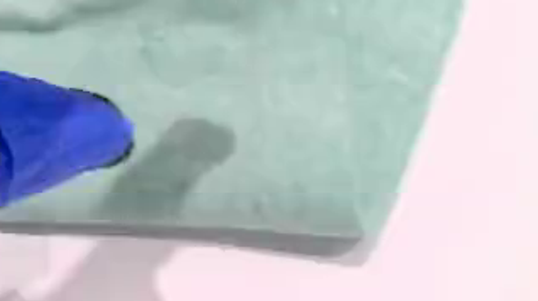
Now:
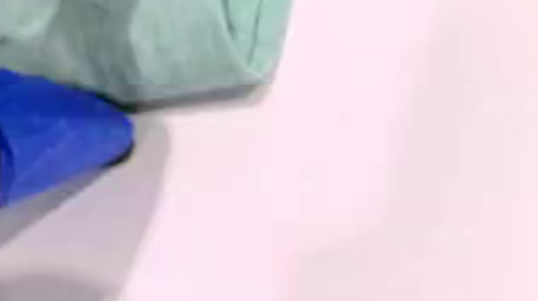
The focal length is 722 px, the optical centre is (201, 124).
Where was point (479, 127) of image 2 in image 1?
out of view
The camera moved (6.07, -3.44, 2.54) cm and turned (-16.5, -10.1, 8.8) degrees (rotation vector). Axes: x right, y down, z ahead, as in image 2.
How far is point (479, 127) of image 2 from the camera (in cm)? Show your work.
In image 1: out of view, so can't triangulate
Estimated depth ≈ 12.2 cm
